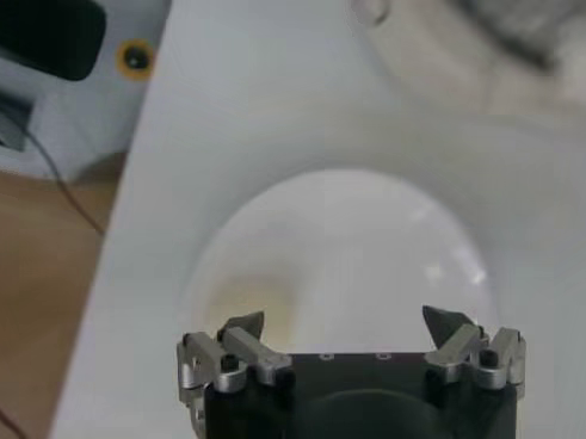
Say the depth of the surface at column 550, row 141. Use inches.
16.9 inches
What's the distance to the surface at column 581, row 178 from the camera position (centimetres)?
43.4 centimetres
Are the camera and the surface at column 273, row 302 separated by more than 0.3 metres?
yes
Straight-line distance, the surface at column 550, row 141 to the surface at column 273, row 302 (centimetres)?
36.2 centimetres
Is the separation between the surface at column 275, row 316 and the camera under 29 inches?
yes
